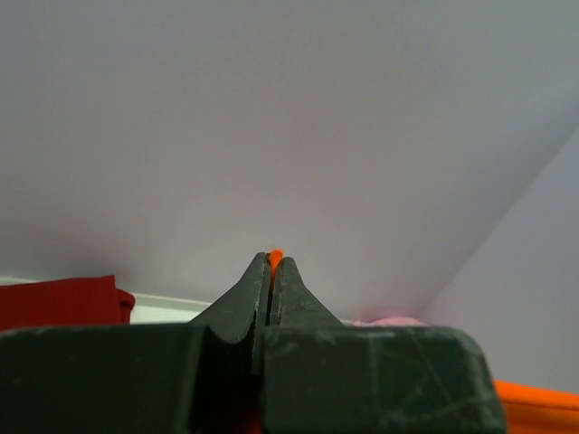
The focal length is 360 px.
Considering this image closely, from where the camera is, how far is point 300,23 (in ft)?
1.864

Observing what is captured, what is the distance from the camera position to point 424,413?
0.099 ft

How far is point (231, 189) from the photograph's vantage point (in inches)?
28.33

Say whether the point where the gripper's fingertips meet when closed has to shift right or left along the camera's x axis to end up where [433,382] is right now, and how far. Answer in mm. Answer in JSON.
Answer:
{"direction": "right", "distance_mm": 18}

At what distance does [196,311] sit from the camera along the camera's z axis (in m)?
0.852

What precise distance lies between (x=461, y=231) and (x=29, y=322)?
3.252ft

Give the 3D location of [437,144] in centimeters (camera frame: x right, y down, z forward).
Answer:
(31.5, -16.9, 76.4)

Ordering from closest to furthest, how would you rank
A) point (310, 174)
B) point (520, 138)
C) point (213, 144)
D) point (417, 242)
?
point (213, 144), point (310, 174), point (520, 138), point (417, 242)

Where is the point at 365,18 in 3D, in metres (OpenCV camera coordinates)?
(0.122, -0.340, 0.585)

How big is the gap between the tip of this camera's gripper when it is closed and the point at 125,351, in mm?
117

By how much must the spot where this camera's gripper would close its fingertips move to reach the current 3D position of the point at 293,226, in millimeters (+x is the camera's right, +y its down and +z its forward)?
(9, -7, 660)

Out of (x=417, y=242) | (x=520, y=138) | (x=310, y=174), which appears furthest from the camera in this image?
(x=417, y=242)

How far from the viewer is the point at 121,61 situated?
54.5cm

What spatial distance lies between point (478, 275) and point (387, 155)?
0.486 m

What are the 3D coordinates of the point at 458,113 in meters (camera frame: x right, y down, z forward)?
(0.345, -0.226, 0.730)

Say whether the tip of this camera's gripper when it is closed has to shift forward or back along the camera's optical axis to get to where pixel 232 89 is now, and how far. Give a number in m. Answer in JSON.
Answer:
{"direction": "forward", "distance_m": 0.456}

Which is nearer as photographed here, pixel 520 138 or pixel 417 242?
pixel 520 138

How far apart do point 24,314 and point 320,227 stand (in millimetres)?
604

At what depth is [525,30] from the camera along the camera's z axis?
25.92 inches

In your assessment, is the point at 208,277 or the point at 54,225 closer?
the point at 54,225

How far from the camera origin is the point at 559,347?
77.0cm

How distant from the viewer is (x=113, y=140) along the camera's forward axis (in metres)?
0.613

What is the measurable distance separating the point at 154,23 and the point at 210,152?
22.3cm

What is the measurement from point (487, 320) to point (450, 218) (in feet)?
0.959

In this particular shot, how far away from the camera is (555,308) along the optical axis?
2.598ft

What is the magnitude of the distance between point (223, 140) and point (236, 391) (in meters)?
0.633

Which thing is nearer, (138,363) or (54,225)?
(138,363)
